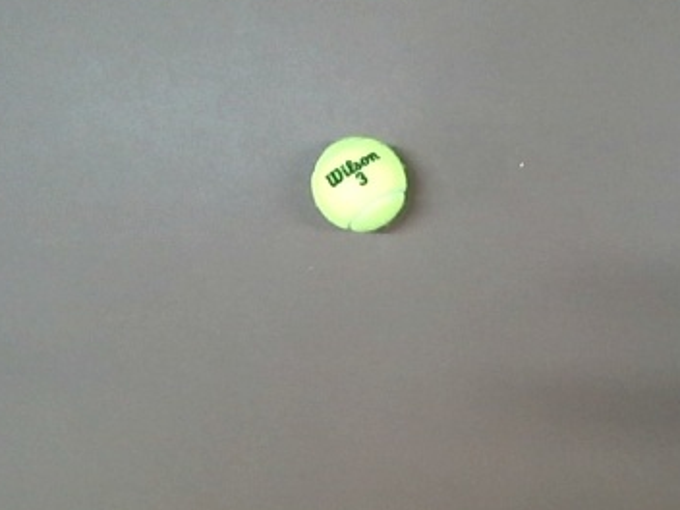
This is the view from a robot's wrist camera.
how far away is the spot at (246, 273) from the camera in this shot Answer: 61.9 cm.
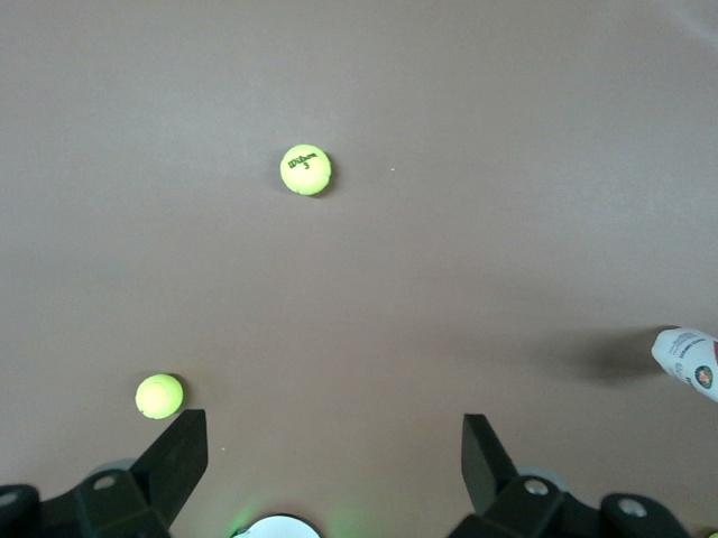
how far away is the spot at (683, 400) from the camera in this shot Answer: 66.5 cm.
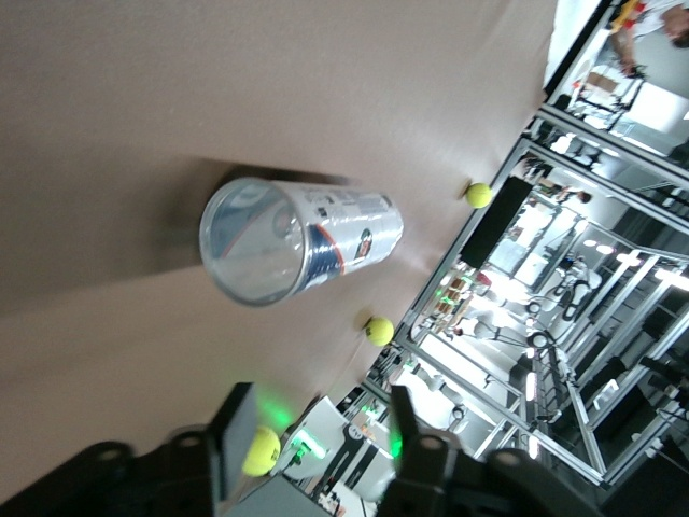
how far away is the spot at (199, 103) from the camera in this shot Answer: 20.4 cm.
